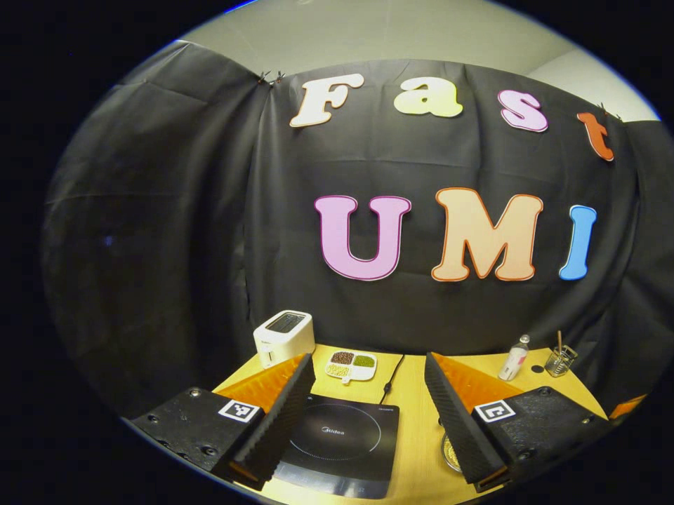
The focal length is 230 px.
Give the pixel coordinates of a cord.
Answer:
[393, 371]

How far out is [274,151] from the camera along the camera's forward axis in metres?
0.71

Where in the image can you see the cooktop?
(342, 442)

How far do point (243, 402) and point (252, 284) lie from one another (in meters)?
0.76

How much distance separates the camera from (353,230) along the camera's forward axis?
2.135 feet

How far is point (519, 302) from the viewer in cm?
50.3

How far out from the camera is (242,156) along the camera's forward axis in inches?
28.41

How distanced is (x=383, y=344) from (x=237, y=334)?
543mm

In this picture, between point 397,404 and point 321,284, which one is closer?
point 397,404

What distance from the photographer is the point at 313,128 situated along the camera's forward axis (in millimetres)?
656

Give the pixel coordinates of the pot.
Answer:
(449, 452)

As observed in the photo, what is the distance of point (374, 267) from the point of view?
641 mm

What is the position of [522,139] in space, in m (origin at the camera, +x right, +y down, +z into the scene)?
(0.547, -0.411, 0.424)

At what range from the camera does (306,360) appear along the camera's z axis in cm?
13.4

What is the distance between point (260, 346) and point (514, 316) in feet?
2.51

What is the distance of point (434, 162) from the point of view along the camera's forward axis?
53.6 cm

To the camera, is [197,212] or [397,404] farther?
[197,212]

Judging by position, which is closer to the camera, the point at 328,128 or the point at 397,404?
the point at 397,404

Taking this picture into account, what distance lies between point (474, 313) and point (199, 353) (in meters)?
0.88

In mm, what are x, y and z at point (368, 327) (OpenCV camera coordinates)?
(97, 274, 680)
